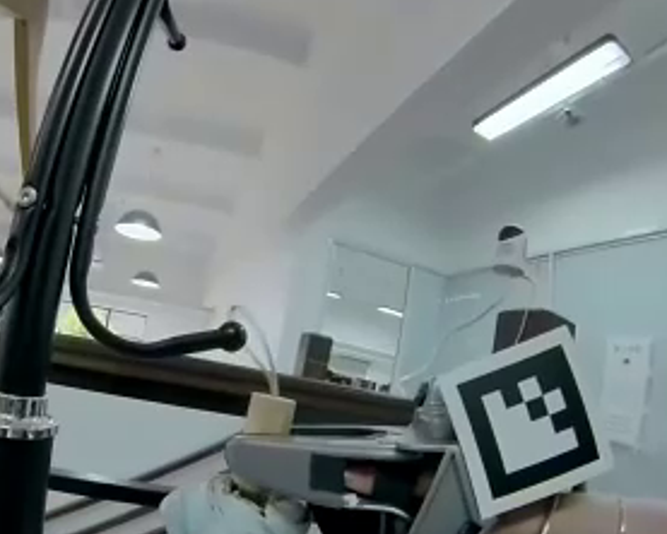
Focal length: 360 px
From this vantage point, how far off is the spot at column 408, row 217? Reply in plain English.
The image puts the spot at column 408, row 217 at a depth of 3.84 m.

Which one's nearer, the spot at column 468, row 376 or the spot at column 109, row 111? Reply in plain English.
From the camera's viewpoint, the closer of the spot at column 468, row 376 and the spot at column 109, row 111 is the spot at column 468, row 376.

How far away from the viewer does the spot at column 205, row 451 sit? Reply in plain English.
The spot at column 205, row 451 appears at a camera distance of 1.69 m.

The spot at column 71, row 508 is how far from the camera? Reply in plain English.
The estimated depth of the spot at column 71, row 508 from the camera is 1.34 m.

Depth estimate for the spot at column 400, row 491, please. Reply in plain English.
The camera sees the spot at column 400, row 491 at a depth of 0.17 m.

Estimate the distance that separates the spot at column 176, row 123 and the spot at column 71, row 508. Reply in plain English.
The 3D distance between the spot at column 176, row 123 and the spot at column 71, row 508 comes to 3.75 m.

